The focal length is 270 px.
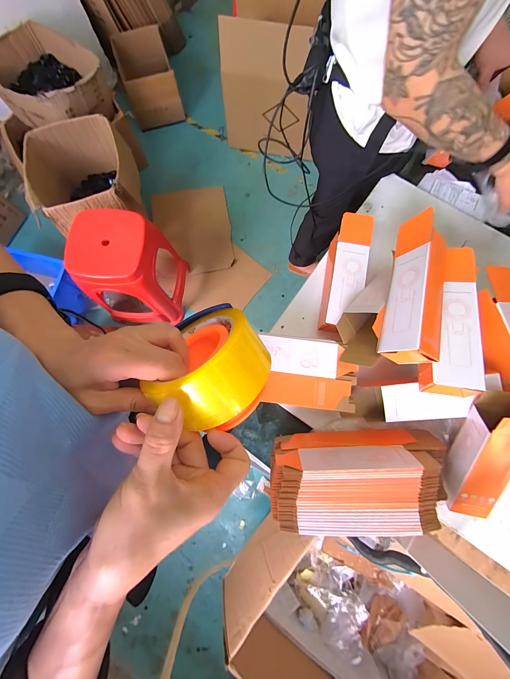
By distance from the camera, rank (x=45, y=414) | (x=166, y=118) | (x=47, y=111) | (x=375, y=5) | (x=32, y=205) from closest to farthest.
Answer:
(x=45, y=414) → (x=375, y=5) → (x=32, y=205) → (x=47, y=111) → (x=166, y=118)

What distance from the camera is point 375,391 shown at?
19.91 inches

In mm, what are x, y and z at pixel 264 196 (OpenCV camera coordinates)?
(52, -779, 1456)

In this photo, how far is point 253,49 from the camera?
114.8cm

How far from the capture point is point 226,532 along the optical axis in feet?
3.70

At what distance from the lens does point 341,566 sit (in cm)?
99.5

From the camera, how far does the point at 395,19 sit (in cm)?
31.3

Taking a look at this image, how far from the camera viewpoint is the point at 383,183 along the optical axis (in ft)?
2.06

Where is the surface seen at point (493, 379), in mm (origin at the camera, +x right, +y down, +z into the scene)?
(368, 62, 414)

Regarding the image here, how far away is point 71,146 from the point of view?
121.1 centimetres

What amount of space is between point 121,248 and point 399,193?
0.89 m

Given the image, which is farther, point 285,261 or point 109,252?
point 285,261

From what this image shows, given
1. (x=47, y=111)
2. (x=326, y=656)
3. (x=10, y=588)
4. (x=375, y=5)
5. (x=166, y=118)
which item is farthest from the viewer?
(x=166, y=118)

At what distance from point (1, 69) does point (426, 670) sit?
2.93m

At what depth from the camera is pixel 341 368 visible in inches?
18.28

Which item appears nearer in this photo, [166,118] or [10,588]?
[10,588]

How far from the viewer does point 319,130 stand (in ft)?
2.03

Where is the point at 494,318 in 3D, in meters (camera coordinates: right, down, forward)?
(0.395, -0.035, 0.442)

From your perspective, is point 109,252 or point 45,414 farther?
point 109,252

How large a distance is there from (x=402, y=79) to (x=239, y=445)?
491 mm

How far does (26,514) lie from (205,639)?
4.508ft

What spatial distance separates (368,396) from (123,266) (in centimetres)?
89.4

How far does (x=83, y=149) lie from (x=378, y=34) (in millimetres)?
1340
